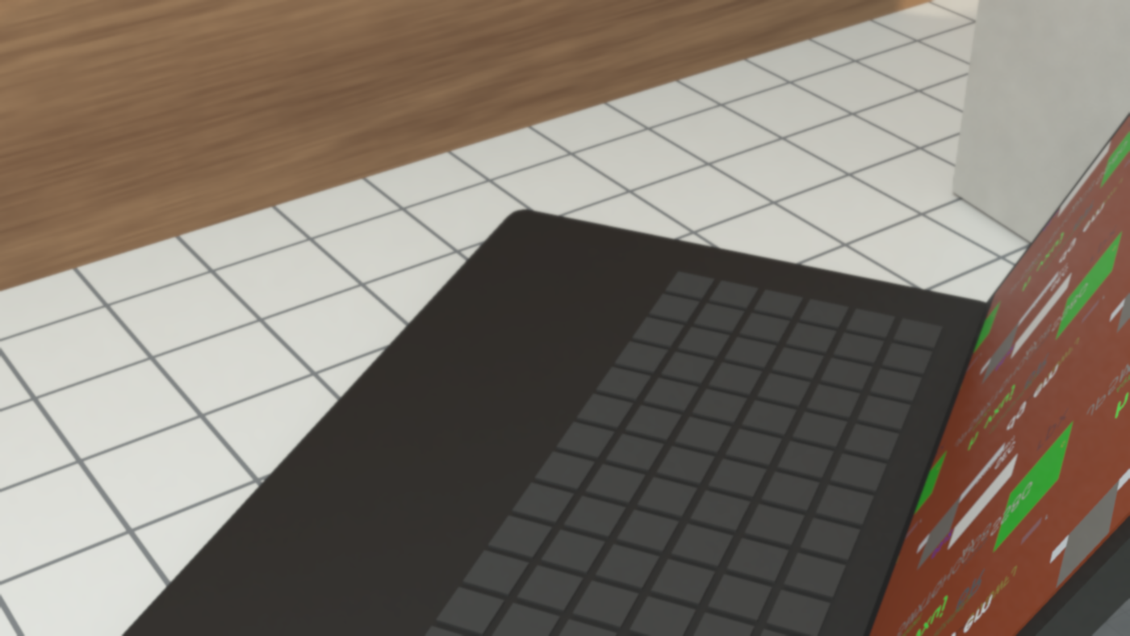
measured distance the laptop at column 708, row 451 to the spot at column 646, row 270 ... 13 centimetres.
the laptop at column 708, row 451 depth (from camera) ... 57 centimetres.
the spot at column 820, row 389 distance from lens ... 60 centimetres.
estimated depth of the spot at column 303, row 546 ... 52 centimetres.
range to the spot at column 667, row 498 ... 54 centimetres.
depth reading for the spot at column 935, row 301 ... 65 centimetres.
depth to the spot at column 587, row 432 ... 57 centimetres.
